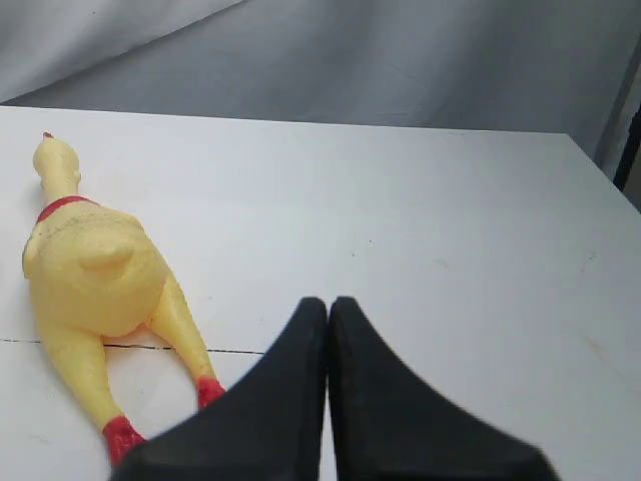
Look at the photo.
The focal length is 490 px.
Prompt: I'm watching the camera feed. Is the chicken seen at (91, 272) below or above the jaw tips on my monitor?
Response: above

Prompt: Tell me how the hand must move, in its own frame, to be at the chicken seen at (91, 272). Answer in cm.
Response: left 13.6 cm, down 5.9 cm, forward 16.8 cm

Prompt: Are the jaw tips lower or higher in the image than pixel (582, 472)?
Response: higher

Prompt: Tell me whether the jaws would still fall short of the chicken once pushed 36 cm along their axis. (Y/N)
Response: N

